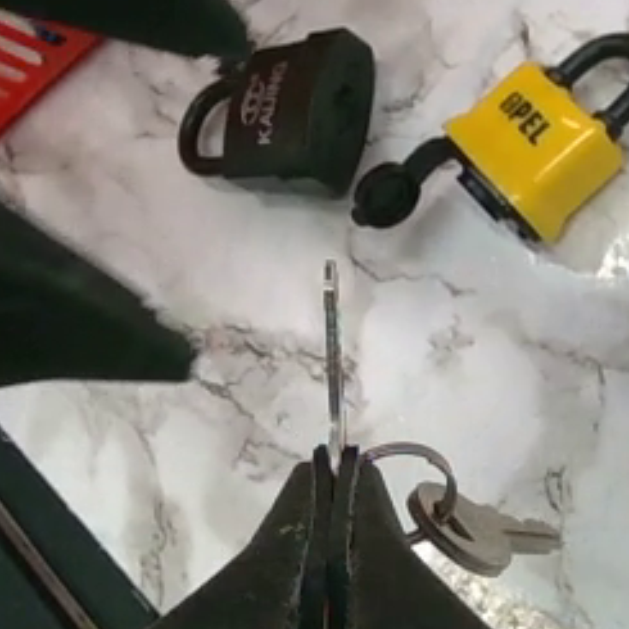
If the rule is 'grab the key at pixel column 481, row 540 unless it is closer to the camera than the yellow-bodied padlock at pixel column 537, row 155', should the key at pixel column 481, row 540 be grabbed?
a: no
b: yes
a
Which of the key at pixel column 481, row 540 or the yellow-bodied padlock at pixel column 537, row 155 could the wrist camera touch with a longer straight move?
a: the key
b: the yellow-bodied padlock
b
On the horizontal interval spanning the centers of the black padlock at pixel column 304, row 98 and the key at pixel column 481, row 540, which end, left or right, is the black padlock at pixel column 304, row 98 at?
a: right
b: left
b
If a hook dragged the key at pixel column 481, row 540 horizontally until it reached the nearer side edge of the picture, would it move left or right?
a: left
b: right
b
If the gripper is at the image centre, which way, right or left, must it move in the image to reach the yellow-bodied padlock at pixel column 537, row 155?
a: left
b: right
b
Which side edge of the image does the yellow-bodied padlock at pixel column 537, row 155 fail to be nearer to than the black padlock at pixel column 304, row 98, right or left?
a: right
b: left
b
